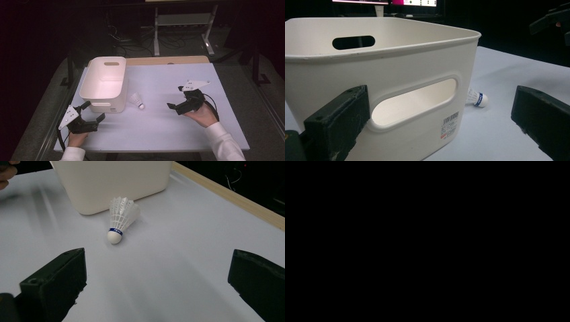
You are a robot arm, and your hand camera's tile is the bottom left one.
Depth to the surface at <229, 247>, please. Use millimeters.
268 mm
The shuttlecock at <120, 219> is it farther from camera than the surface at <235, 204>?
no
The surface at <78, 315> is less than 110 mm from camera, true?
no
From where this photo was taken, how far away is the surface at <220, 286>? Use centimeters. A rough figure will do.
22 cm
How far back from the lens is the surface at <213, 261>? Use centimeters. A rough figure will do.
25 cm
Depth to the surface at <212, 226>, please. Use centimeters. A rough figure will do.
30 cm
